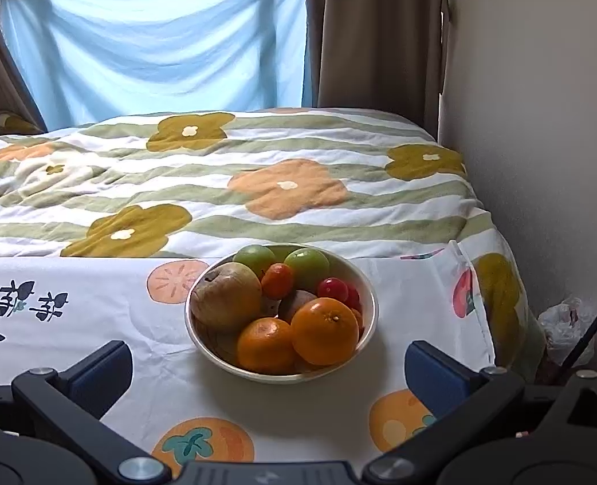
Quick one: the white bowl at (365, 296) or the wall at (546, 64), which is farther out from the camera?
wall
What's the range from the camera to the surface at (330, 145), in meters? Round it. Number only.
1.23
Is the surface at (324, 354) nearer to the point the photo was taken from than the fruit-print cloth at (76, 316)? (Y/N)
Y.
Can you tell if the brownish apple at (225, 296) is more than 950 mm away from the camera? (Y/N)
N.
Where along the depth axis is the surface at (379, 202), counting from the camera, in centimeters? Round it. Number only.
100
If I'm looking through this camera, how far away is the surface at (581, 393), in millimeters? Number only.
74
